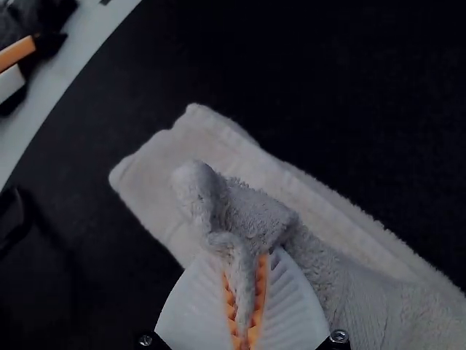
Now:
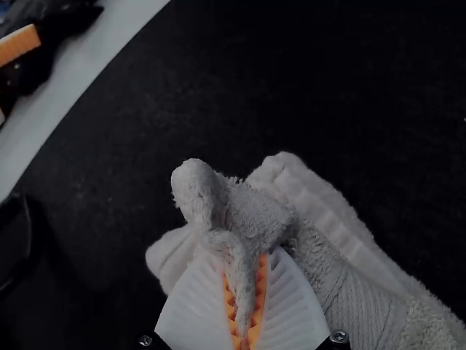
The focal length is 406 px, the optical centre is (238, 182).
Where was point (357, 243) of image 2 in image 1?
[245, 143]
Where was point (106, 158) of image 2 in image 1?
[80, 142]
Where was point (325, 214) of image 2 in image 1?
[224, 130]
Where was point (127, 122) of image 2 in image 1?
[95, 114]
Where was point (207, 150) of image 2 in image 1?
[153, 118]
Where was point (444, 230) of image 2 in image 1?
[313, 132]
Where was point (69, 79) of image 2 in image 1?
[44, 94]
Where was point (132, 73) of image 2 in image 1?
[97, 78]
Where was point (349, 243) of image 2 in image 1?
[240, 144]
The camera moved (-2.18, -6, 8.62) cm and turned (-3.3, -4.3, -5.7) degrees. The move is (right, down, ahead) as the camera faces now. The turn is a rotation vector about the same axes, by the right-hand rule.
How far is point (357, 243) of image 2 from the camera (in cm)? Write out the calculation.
Same point in image 1: (245, 143)
Lens distortion: too large to triangulate
Depth by eye ≈ 15.3 cm
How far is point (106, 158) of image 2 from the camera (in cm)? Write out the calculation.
Same point in image 1: (80, 142)
Lens distortion: too large to triangulate
Depth by eye ≈ 31.8 cm
